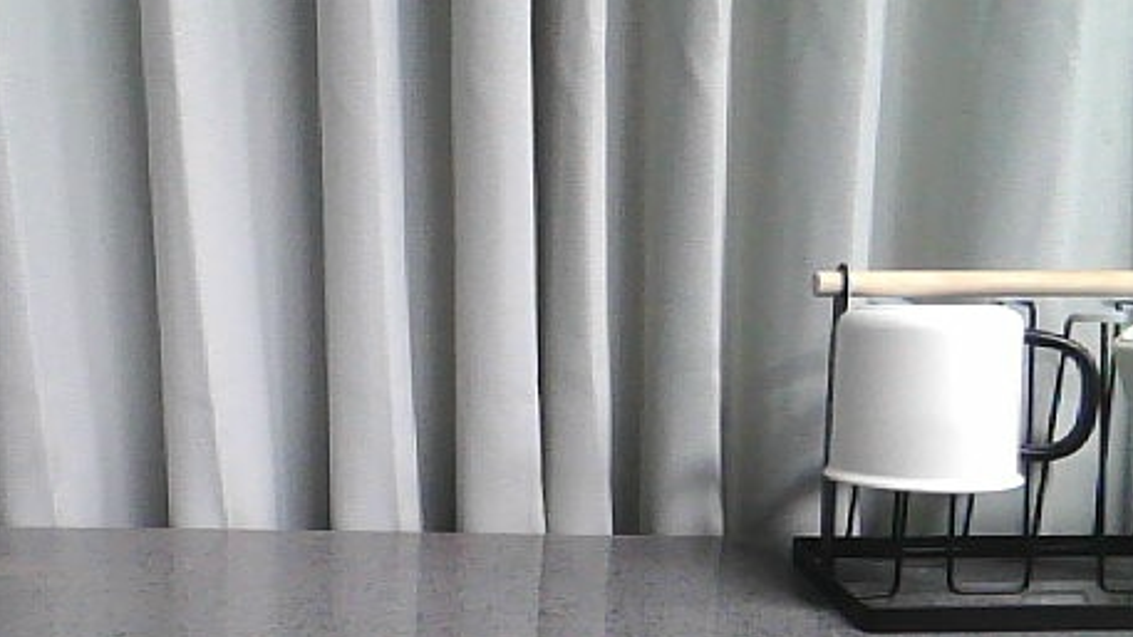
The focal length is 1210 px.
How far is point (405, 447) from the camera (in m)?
0.800
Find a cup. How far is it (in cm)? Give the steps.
Location: (930, 377)
Opposite edges: (963, 306), (963, 492)
Size in pixels = 492 - 306 = 186 px
Real size ≈ 8.9 cm
Depth = focal length · real size / size in pixels = 1210 · 8.9 / 186 = 57.9 cm
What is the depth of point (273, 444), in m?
0.814
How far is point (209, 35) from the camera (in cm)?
75.2
